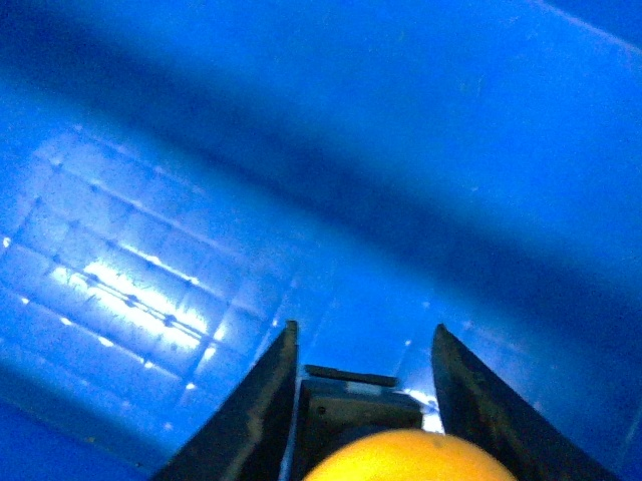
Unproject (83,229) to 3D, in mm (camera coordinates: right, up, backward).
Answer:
(-120, 12, -200)

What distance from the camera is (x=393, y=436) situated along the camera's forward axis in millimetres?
62

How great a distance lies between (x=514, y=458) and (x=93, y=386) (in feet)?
0.624

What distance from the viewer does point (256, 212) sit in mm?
202

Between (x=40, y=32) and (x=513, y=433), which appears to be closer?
(x=513, y=433)

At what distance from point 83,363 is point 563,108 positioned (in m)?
0.266

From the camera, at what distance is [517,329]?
196 mm

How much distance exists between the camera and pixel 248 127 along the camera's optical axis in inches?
8.12

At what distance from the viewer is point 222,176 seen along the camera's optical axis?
0.204 m

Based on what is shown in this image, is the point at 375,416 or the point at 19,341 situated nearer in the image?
the point at 375,416

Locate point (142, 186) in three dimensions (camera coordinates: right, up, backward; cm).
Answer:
(-9.2, 3.3, -20.2)

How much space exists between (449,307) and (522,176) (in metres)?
0.075

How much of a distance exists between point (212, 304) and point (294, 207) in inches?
2.42

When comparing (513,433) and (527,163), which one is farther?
(527,163)

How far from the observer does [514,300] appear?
0.649 ft

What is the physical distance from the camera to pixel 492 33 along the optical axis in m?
0.205

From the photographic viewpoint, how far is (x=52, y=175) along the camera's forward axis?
20.3cm

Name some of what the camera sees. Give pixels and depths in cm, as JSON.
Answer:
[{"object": "yellow button", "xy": [401, 460], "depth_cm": 5.9}]
